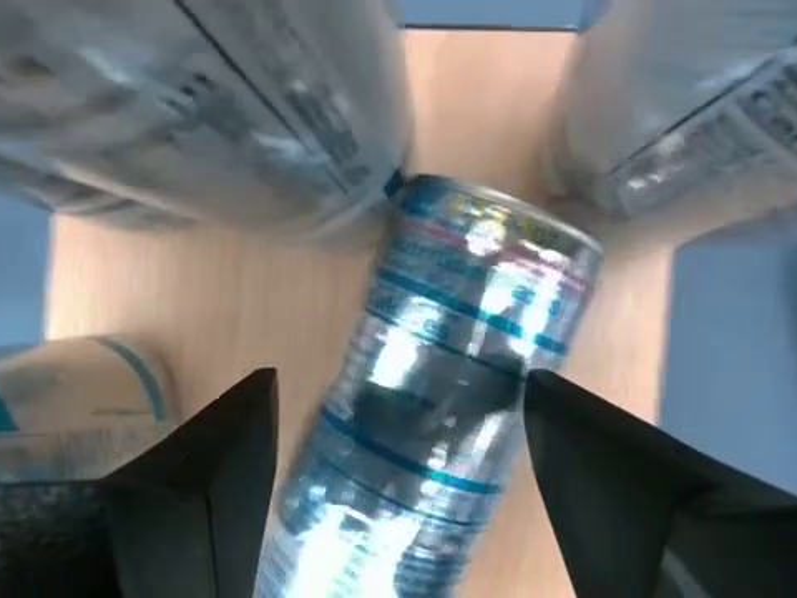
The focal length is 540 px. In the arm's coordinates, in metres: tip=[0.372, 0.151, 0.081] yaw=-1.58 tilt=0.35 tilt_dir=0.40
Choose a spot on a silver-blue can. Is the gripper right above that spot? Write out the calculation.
Silver-blue can: at (460, 374)
Going straight down, the gripper lands at: (411, 390)
Offset right in the picture ≈ 0.010 m
Offset up in the picture ≈ 0.005 m
Picture right, in the arm's axes = (cos(yaw), sin(yaw)) = (cos(-1.58), sin(-1.58)) = (-0.009, -1.000)
Picture up, in the arm's axes = (-sin(yaw), cos(yaw)) = (1.000, -0.009)
Move = offset right * picture right + offset up * picture up = 0.010 * (-0.009, -1.000) + 0.005 * (1.000, -0.009) = (0.005, -0.010) m
Target = tip + move = (0.372, 0.151) + (0.005, -0.010) = (0.377, 0.141) m
Distance to move = sqrt(0.005^2 + (-0.010)^2) = 0.011 m
Lined up (within 0.02 m)? 0.011 < 0.02, so yes
